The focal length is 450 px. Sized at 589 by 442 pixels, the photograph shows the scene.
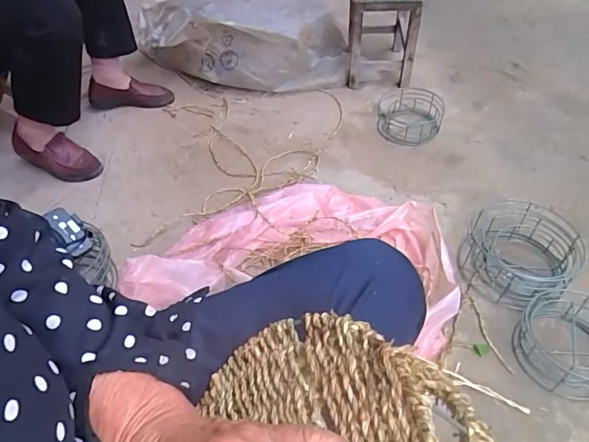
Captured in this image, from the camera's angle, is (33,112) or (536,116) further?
(536,116)

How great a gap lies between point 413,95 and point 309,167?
415 millimetres

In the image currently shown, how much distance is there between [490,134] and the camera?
1303mm

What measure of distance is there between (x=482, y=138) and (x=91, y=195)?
3.568ft

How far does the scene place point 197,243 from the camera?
1005 mm

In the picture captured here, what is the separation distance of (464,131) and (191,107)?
837 mm

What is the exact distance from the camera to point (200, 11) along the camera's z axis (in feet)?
4.379

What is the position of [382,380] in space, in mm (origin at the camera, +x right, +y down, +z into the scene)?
(54, 98, 279)

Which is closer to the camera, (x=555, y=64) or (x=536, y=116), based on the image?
(x=536, y=116)

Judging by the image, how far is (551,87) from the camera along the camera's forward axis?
1.447 metres

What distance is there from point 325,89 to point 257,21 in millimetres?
303

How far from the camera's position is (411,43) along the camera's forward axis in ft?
4.464

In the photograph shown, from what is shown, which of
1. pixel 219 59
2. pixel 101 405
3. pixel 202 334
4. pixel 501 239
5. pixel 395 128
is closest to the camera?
pixel 101 405

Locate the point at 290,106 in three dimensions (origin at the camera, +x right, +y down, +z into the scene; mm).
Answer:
(-15, -372, 1471)

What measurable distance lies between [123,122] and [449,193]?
0.986 m

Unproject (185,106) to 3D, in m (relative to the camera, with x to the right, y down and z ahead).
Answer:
(-0.352, -0.368, 1.442)

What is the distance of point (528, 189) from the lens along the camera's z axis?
1.111m

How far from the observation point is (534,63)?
1.566 metres

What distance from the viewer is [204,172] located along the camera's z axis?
1216 mm

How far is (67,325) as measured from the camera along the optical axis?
11.50 inches

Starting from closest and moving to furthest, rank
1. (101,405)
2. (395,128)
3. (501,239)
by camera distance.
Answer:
(101,405), (501,239), (395,128)

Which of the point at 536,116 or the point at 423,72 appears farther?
the point at 423,72

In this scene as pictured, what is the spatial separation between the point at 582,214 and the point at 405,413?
100.0cm
